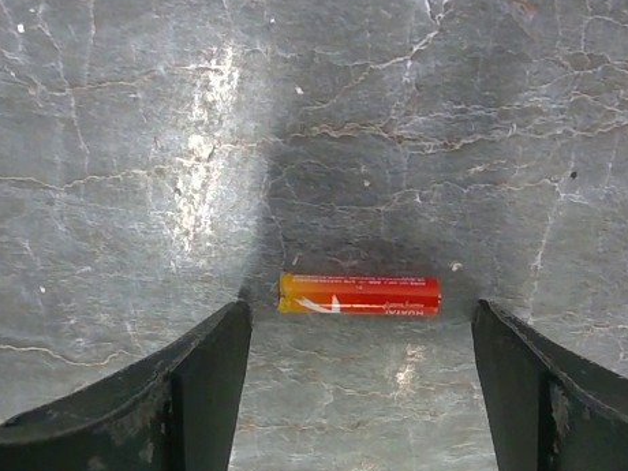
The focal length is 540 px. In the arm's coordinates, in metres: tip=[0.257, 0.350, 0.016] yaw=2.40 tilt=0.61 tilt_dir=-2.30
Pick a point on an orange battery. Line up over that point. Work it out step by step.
Orange battery: at (322, 294)
Where the gripper would land: (359, 316)
Offset right in the image ≈ -0.010 m
Offset up in the image ≈ 0.007 m
Image right, in the arm's axes = (cos(yaw), sin(yaw)) = (cos(2.40), sin(2.40)) = (-0.737, 0.675)
Image up, in the arm's axes = (-sin(yaw), cos(yaw)) = (-0.675, -0.737)
Move = offset right × image right + offset up × image up = -0.010 × (-0.737, 0.675) + 0.007 × (-0.675, -0.737) = (0.003, -0.012) m
Target = tip + move = (0.257, 0.350) + (0.003, -0.012) = (0.260, 0.338) m
Length of the move = √(0.003² + (-0.012)²) = 0.012 m
Lined up before the move (within 0.02 m)? 0.012 < 0.02, so yes
